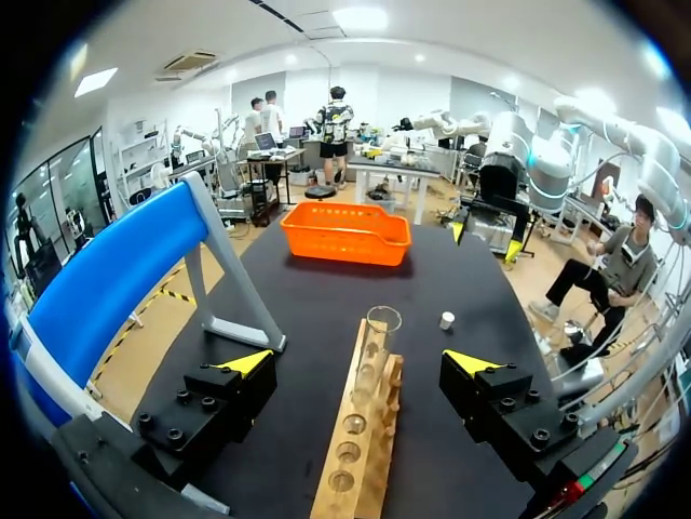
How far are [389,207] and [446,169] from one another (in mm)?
2969

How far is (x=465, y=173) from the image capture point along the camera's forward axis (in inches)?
122.10

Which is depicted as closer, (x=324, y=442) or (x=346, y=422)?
(x=346, y=422)

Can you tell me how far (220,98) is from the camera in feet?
12.783

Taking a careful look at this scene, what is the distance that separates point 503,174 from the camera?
0.283 m

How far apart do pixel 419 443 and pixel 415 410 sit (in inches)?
2.00

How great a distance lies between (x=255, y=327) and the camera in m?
0.365

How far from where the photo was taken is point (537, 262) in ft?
6.733

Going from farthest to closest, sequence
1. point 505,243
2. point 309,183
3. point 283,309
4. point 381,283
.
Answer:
point 309,183, point 505,243, point 381,283, point 283,309

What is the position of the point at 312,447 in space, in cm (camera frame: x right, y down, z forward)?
(-5.4, 21.7, 21.8)

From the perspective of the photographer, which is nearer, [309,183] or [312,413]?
[312,413]

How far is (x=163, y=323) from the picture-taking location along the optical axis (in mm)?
1189

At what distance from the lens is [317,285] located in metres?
0.462

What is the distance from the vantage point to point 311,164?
367.1 cm

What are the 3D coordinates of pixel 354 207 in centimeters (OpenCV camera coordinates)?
(-0.4, -16.8, 58.9)

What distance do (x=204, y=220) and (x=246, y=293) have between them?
10.8 cm

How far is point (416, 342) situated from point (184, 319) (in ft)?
5.247

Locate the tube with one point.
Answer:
[378,344]
